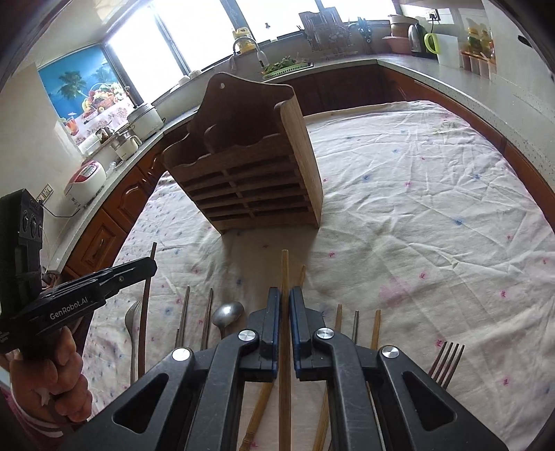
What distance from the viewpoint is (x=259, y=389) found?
0.482 ft

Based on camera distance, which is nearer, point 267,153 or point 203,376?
point 203,376

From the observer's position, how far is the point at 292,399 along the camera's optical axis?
5.31 inches

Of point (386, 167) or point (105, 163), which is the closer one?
point (386, 167)

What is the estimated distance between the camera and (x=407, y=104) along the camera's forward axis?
352 millimetres

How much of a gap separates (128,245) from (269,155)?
411 mm

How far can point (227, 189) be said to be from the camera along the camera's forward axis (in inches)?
8.59

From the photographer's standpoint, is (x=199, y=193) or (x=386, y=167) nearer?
(x=199, y=193)

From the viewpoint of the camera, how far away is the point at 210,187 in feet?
0.729

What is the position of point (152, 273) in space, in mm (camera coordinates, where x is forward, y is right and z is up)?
(169, -118, -32)

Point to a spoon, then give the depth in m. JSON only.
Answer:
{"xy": [226, 314], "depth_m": 0.197}

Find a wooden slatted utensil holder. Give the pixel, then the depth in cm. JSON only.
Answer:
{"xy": [253, 180], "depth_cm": 20.3}

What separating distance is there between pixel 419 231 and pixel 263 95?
21.1cm

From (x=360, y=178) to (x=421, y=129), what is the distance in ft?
0.635

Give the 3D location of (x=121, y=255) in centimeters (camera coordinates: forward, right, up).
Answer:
(38.0, -35.9, -3.8)

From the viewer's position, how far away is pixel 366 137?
0.324 m

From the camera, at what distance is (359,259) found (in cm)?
19.5

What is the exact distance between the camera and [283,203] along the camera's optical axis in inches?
8.66

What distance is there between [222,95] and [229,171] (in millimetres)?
92
